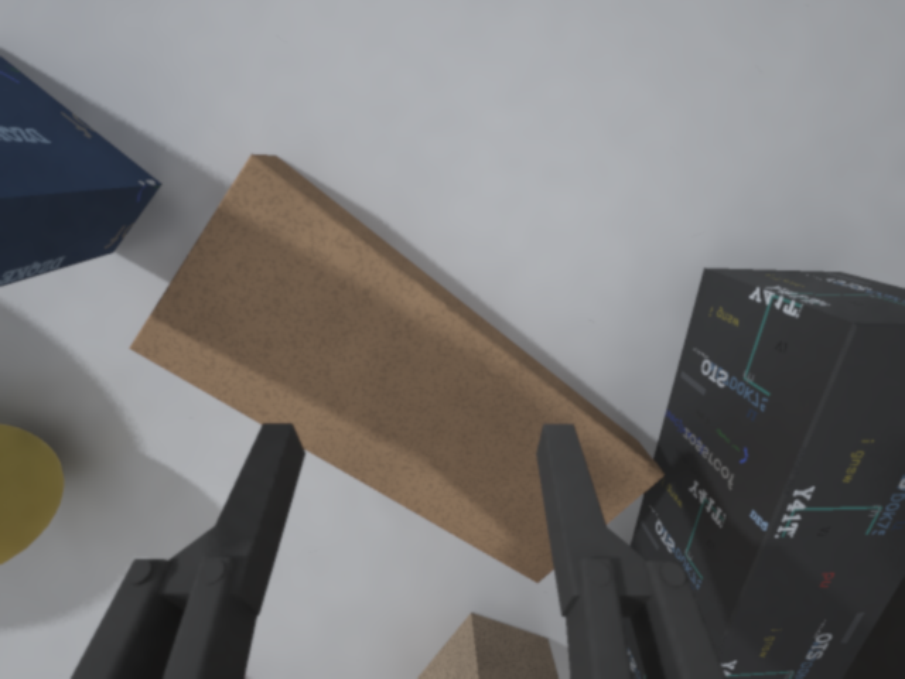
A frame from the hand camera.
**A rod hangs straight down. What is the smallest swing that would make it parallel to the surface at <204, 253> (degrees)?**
90

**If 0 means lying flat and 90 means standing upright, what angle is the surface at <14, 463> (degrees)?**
90

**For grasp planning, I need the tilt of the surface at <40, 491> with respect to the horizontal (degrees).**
90

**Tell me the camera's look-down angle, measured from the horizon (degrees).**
67

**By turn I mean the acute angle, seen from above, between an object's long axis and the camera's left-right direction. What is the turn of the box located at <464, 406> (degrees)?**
40

